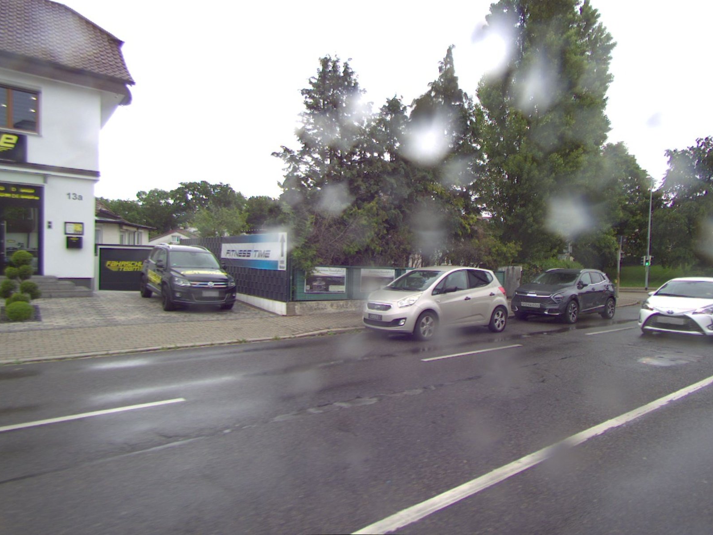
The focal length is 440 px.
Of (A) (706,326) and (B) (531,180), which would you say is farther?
(B) (531,180)

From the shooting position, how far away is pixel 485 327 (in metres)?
11.0

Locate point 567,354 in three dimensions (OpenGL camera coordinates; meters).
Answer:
(3.90, -1.54, -8.06)

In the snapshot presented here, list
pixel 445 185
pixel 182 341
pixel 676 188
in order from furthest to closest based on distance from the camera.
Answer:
pixel 676 188
pixel 445 185
pixel 182 341

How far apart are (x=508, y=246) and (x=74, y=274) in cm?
1563

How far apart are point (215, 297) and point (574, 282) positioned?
1066 cm

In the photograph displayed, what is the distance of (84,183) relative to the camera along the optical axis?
1395cm

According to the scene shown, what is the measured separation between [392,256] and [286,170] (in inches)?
176

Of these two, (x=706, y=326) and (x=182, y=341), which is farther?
(x=706, y=326)

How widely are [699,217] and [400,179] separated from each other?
5555 centimetres

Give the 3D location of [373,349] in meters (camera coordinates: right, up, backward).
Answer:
(0.35, -1.69, -9.37)

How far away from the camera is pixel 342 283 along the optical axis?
13196 mm

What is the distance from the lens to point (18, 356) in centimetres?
672

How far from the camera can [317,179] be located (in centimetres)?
1398

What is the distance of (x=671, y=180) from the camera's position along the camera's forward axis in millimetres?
56264

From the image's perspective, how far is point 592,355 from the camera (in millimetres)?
7929

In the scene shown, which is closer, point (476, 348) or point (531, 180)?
point (476, 348)

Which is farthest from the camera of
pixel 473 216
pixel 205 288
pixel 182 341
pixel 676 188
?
pixel 676 188

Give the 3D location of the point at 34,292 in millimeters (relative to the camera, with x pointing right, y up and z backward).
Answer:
(-7413, -553, -10119)

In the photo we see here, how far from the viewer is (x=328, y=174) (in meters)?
13.8

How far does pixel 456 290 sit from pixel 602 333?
381cm

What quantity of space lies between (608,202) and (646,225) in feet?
119

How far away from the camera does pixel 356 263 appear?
44.6ft
